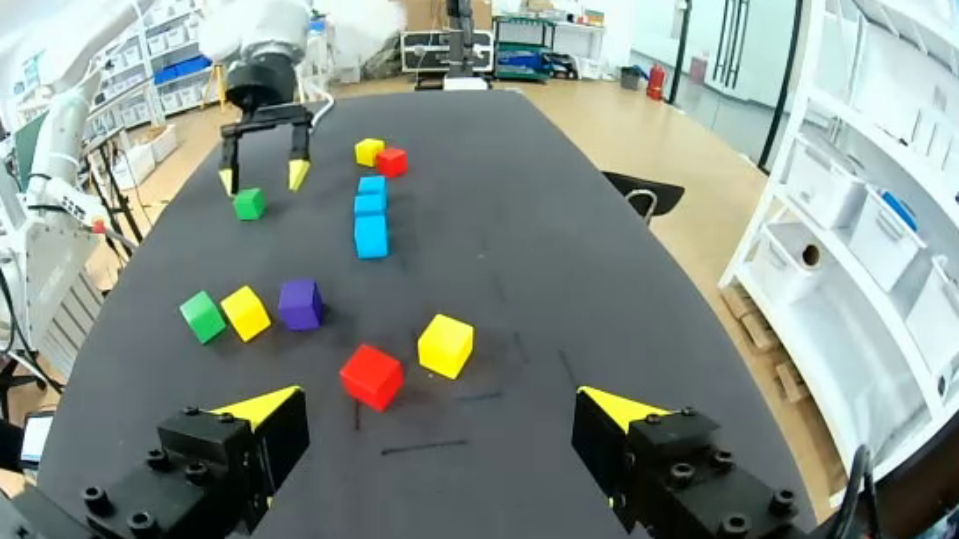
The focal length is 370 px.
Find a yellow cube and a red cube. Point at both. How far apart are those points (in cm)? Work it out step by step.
Yellow cube: at (448, 337), depth: about 25.9 cm
Red cube: at (374, 373), depth: about 23.6 cm
Offset across the image: about 5.3 cm
Depth offset = 25.9 - 23.6 = 2.3 cm
Total distance = sqrt(offset across the image^2 + depth offset^2) = sqrt(5.3^2 + 2.3^2) = 5.8 cm
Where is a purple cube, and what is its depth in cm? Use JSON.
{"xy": [299, 301], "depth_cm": 28.2}
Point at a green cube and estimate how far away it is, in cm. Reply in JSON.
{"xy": [202, 315], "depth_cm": 26.7}
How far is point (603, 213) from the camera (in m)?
0.433
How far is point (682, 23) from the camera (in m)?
3.076
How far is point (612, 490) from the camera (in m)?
0.074
